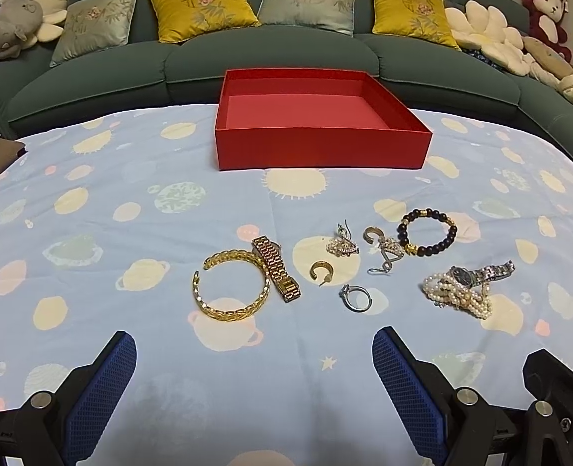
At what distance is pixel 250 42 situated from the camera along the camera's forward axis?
0.898m

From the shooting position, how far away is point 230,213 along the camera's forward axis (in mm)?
277

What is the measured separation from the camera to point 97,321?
0.190 m

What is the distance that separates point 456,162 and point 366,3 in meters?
1.248

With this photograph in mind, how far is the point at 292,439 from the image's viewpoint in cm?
14.7

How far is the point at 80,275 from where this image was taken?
0.218 m

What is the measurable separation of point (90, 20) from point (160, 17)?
0.334 meters

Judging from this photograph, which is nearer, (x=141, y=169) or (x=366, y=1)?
(x=141, y=169)

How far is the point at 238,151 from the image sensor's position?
308 mm

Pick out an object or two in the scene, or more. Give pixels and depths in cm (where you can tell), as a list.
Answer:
- silver watch (480, 272): 23.5 cm
- gold bangle (230, 286)
- dark bead bracelet (428, 232)
- silver ring (355, 297)
- empty red box (320, 124)
- gold watch band (276, 267)

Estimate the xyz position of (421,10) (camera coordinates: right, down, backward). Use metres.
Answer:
(0.643, -1.015, -1.050)

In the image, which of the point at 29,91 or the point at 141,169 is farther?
the point at 29,91

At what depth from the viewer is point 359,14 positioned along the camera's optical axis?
1138 millimetres

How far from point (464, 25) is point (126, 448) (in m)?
1.840

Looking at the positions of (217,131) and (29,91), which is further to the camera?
(29,91)

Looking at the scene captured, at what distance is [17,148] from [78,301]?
40.7 centimetres

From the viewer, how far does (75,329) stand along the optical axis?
18.3 cm

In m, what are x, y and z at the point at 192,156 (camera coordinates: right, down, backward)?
(-0.110, -0.092, -0.348)
